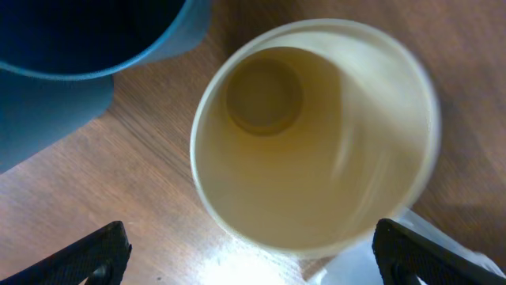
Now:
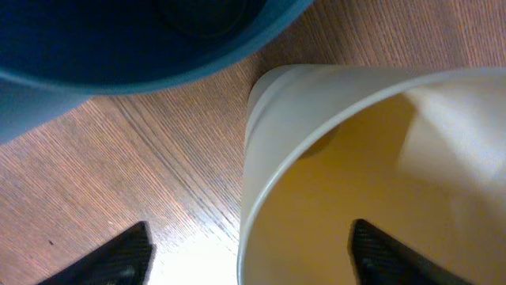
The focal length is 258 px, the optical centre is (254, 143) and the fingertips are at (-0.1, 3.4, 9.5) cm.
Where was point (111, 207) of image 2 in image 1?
[129, 208]
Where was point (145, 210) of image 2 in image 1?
[158, 207]
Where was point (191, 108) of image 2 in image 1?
[180, 111]
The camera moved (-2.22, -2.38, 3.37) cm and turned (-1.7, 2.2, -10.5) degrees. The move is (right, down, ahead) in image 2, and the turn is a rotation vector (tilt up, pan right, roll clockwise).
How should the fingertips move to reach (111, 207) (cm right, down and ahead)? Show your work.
Match in image 1: (129, 208)
Lens distortion: small
With the camera's turn undone = (129, 208) rotated by (1.7, -2.2, 10.5) degrees = (108, 176)
Parallax in y = 176 − 207 = -31 px
Pixels from centre = 176 − 143 = 33 px
Depth = (focal length × move down − pixels from centre × move ahead) ÷ parallax = (258 × (-2.38) − 33 × 3.37) ÷ (-31) = (-614.04 − 111.21) ÷ (-31) = -725.25 ÷ (-31) = 23.4 cm
Right of the camera = (x − centre x) × depth ÷ focal length = (111 − 254) × 23.4 ÷ 258 = -13.0 cm
Down from the camera = (y − centre y) × depth ÷ focal length = (207 − 143) × 23.4 ÷ 258 = 5.8 cm
Offset = (right, down, depth) − fingertips = (-13.0, 5.8, 23.4) − (-0.1, 3.4, 9.5) = (-12.9, 2.4, 13.9) cm
Is that point where the fingertips would close? no
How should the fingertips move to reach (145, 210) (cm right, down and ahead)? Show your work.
Match in image 1: (158, 207)
Lens distortion: small
With the camera's turn undone = (158, 207) rotated by (1.7, -2.2, 10.5) degrees = (138, 180)
Parallax in y = 180 − 210 = -30 px
Pixels from centre = 180 − 143 = 37 px
Depth = (focal length × move down − pixels from centre × move ahead) ÷ parallax = (258 × (-2.38) − 37 × 3.37) ÷ (-30) = (-614.04 − 124.69) ÷ (-30) = -738.73 ÷ (-30) = 24.6 cm
Right of the camera ≈ -10.5 cm
Down from the camera ≈ 6.5 cm
Offset = (right, down, depth) − fingertips = (-10.5, 6.5, 24.6) − (-0.1, 3.4, 9.5) = (-10.4, 3.1, 15.1) cm
Is that point where the fingertips would close? no
